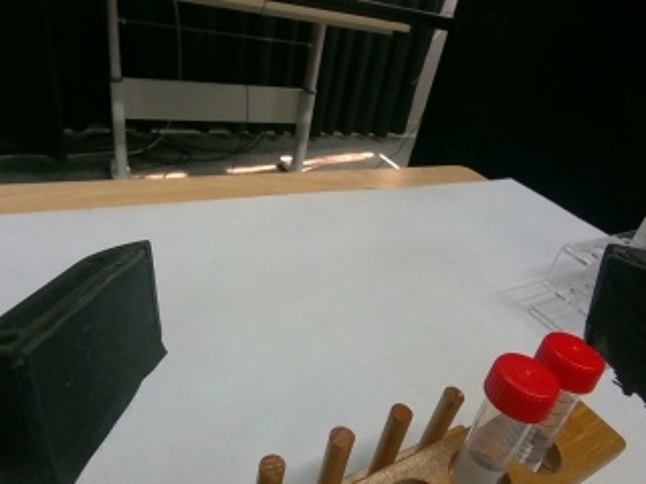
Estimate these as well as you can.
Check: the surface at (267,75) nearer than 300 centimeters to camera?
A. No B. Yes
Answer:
B
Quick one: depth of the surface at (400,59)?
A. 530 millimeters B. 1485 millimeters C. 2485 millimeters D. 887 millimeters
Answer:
C
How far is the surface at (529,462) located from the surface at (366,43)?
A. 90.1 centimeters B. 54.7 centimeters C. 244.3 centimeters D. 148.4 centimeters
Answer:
C
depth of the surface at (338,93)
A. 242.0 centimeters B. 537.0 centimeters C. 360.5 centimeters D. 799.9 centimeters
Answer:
A
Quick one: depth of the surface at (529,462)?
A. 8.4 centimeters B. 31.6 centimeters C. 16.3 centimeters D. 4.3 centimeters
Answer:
C
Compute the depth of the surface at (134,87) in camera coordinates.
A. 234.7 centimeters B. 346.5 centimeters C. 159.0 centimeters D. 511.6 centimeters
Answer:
C
